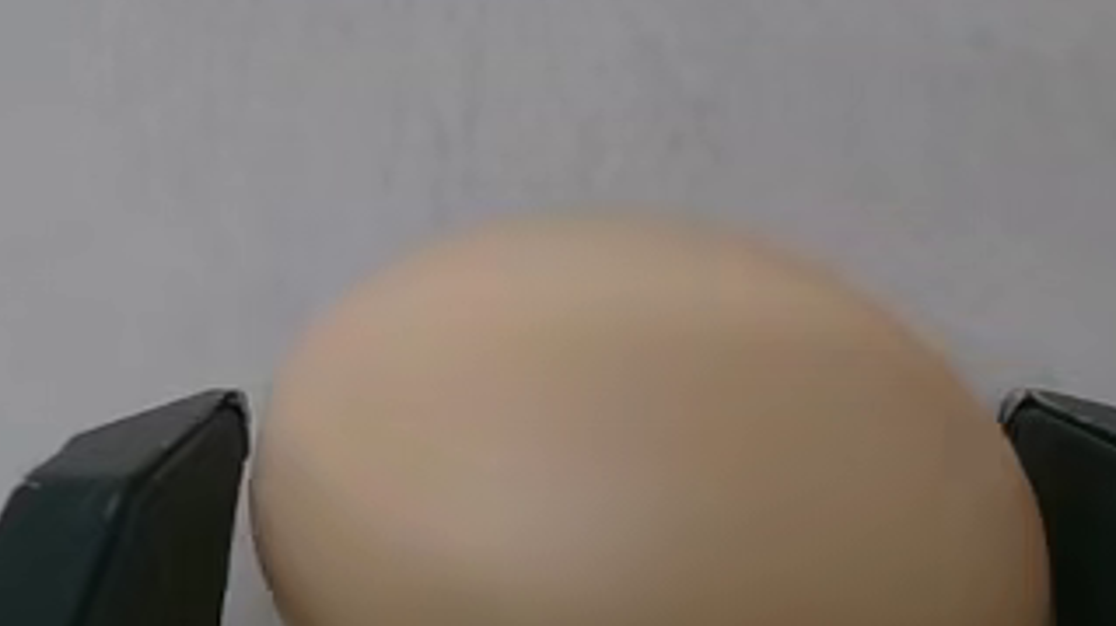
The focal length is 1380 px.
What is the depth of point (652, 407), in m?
0.08
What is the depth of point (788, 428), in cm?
8.0
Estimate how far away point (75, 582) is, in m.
0.07
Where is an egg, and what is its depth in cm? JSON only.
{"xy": [648, 540], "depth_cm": 7.7}
